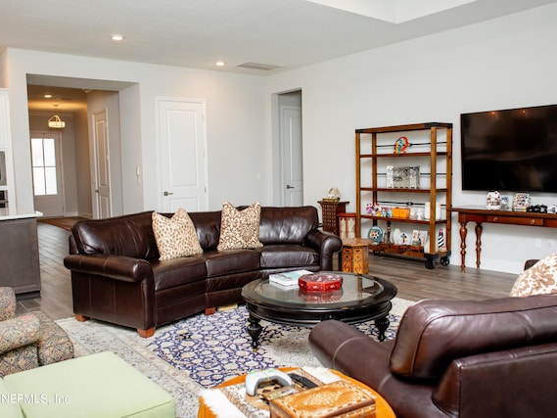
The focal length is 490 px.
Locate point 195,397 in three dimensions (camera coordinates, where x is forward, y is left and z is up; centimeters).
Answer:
(270, 46, -103)

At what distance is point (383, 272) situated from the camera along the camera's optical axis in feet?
18.7

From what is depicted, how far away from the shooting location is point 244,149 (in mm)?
8449

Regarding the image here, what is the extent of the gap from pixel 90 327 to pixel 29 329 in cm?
206

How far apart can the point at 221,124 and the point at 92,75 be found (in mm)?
2148

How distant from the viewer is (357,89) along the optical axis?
7.05m

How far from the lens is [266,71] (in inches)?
323

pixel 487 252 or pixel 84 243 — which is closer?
pixel 84 243

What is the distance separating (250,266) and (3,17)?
352cm

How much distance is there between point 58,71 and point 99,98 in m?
2.26

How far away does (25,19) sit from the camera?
16.4 feet

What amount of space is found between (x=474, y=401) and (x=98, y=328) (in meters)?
3.20

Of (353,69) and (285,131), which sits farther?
(285,131)

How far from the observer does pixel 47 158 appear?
13.0 meters

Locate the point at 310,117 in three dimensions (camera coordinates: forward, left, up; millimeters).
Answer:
(7851, -513, 1446)

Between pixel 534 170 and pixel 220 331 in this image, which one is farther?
pixel 534 170

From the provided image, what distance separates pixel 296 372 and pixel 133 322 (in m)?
2.28

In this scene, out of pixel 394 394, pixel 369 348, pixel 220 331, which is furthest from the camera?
pixel 220 331

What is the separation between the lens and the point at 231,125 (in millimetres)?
8284

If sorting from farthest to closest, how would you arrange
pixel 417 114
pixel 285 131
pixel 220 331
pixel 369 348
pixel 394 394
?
pixel 285 131 > pixel 417 114 > pixel 220 331 > pixel 369 348 > pixel 394 394

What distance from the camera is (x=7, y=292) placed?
2461 mm

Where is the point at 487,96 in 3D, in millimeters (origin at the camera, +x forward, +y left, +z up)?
(5555, -2338, 1262)

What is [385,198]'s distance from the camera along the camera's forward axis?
6.89 meters
